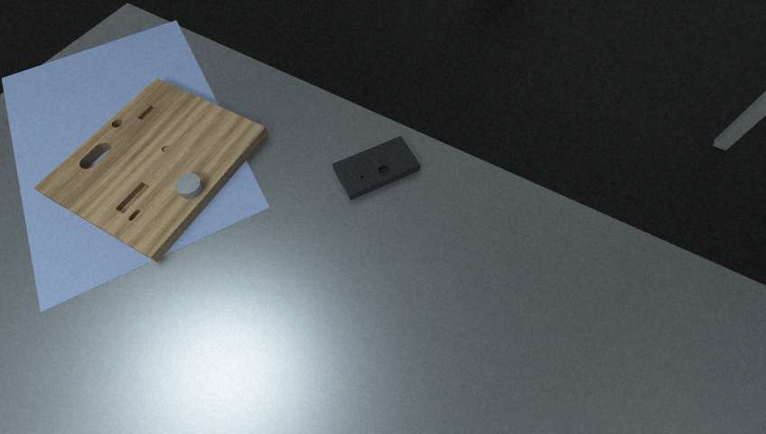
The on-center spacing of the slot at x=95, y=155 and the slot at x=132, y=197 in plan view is 94 millimetres.
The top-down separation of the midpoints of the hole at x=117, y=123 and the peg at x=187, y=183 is 166 millimetres.
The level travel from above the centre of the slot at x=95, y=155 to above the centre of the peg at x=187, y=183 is 148 millimetres.
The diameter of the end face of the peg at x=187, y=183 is 30 millimetres.
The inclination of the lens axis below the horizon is 61°.
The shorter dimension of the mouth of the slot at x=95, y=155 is 23 millimetres.
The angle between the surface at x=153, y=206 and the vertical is 90°.
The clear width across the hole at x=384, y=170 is 14 millimetres.
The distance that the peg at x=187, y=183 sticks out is 12 millimetres.
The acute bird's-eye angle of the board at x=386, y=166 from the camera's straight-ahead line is 64°.
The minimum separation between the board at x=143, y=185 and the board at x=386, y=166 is 110 millimetres.
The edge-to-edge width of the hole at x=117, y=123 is 14 millimetres.
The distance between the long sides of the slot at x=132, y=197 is 14 millimetres.
